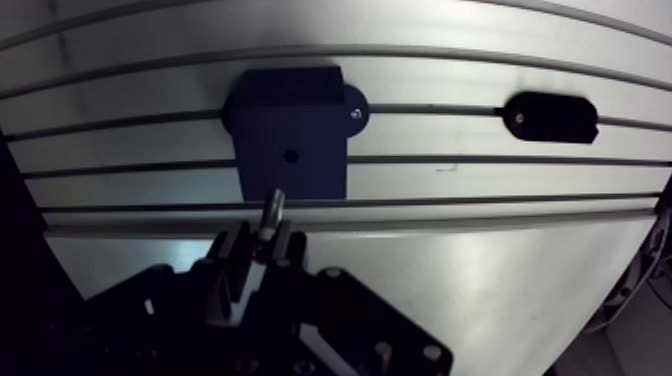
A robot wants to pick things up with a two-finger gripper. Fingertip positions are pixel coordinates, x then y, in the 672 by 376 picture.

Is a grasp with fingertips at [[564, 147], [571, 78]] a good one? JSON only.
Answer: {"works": true}

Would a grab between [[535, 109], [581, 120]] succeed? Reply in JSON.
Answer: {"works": false, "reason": "slips"}

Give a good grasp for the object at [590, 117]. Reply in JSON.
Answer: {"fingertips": [[551, 149], [568, 80]]}

